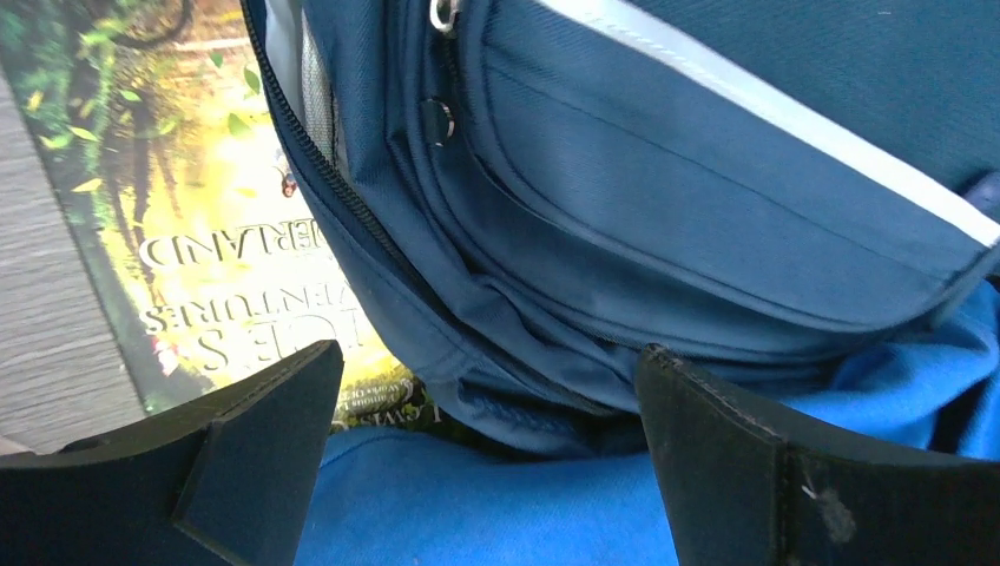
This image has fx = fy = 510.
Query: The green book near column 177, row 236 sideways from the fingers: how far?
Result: 10 centimetres left.
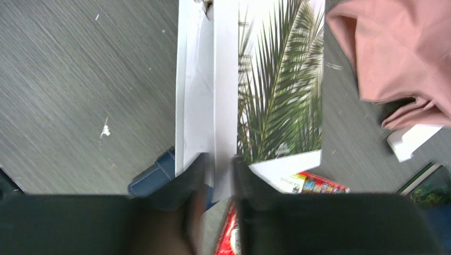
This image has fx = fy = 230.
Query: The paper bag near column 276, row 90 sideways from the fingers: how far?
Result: 5 centimetres right.
